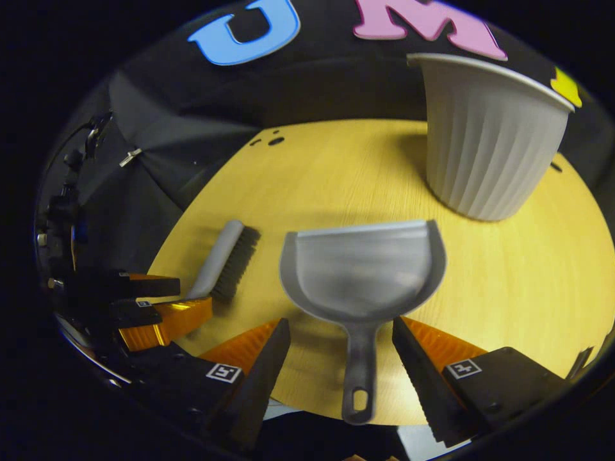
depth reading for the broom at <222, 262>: 266mm.
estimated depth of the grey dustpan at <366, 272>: 226mm.
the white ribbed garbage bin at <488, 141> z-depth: 128mm.
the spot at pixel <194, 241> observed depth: 391mm.
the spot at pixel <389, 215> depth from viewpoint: 286mm.
